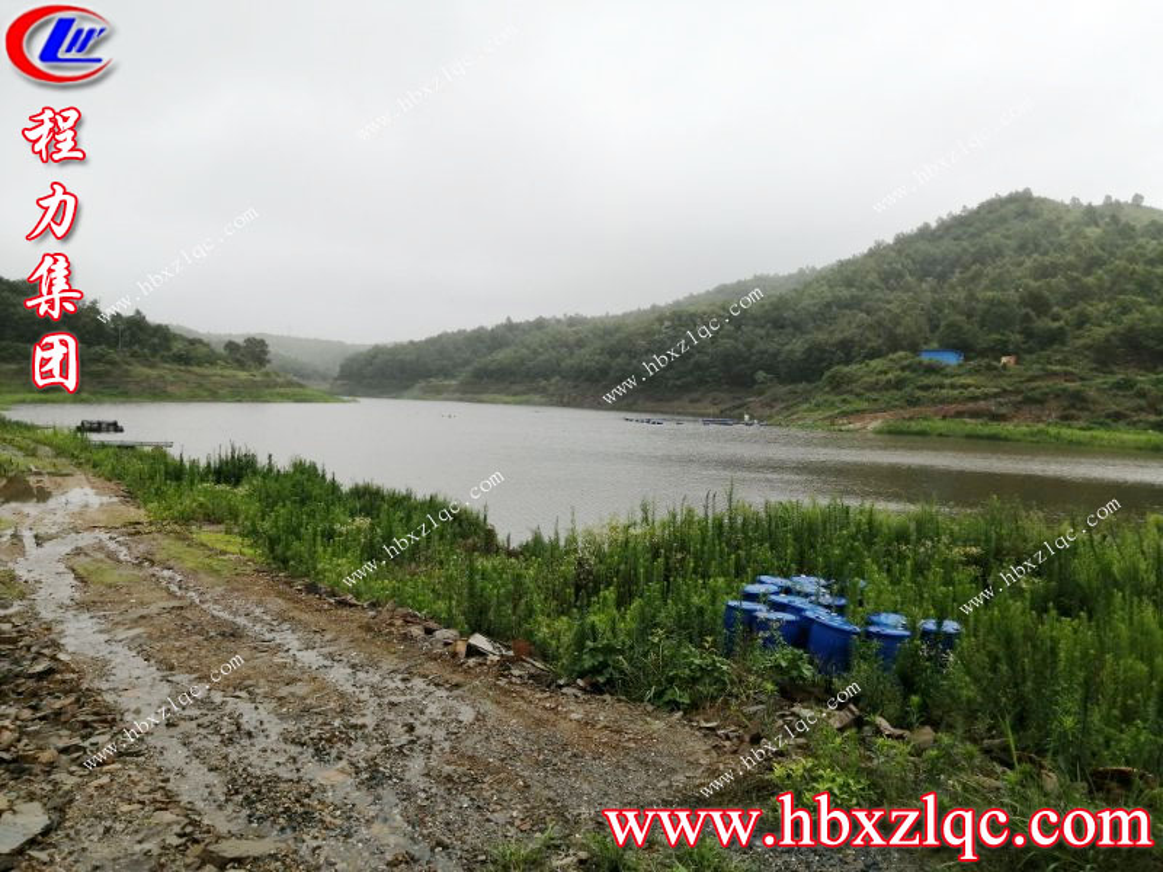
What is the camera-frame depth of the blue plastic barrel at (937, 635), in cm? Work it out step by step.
Edges: (919, 632), (961, 632)
Physical span across the line of sight ≈ 37.3 cm
Apparent span = 961 - 919 = 42 px
Focal length ≈ 710 px
Depth = focal length · physical span / apparent span = 710 · 37.3 / 42 = 630.5 cm
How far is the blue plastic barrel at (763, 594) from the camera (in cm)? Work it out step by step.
Edges: (741, 590), (778, 594)
Physical span across the line of sight ≈ 38.7 cm
Apparent span = √((778 - 741)² + (594 - 590)²) = 37 px
Depth = focal length · physical span / apparent span = 710 · 38.7 / 37 = 742.6 cm
